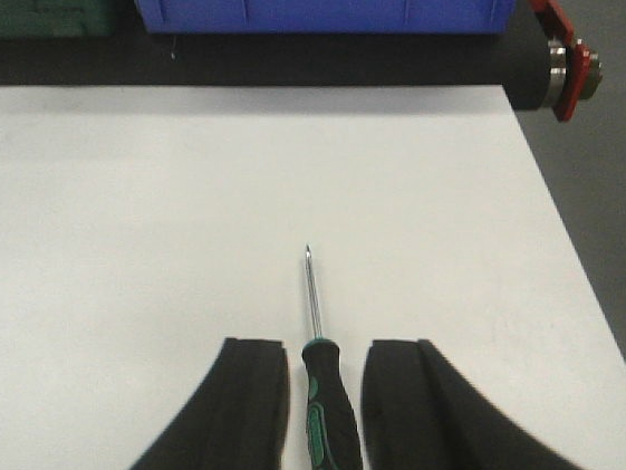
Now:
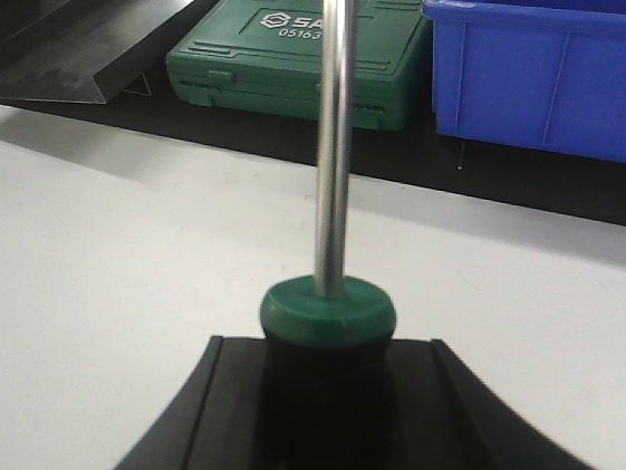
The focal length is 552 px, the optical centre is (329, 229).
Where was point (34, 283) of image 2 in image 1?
out of view
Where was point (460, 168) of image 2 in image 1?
[174, 56]
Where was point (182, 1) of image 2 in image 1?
out of view
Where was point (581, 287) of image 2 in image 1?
[299, 136]
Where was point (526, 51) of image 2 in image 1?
out of view
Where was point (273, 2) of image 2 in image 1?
out of view
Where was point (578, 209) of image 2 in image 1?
[291, 79]
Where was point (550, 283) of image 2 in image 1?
[272, 138]
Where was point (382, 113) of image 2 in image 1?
[82, 15]
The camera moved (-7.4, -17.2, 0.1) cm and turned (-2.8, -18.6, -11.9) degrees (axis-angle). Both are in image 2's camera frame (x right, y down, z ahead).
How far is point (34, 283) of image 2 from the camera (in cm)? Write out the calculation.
Match in image 1: out of view, so can't triangulate
Depth by eye ≈ 63.9 cm
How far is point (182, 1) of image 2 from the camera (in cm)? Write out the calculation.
Match in image 1: out of view, so can't triangulate
Depth by eye ≈ 101.8 cm
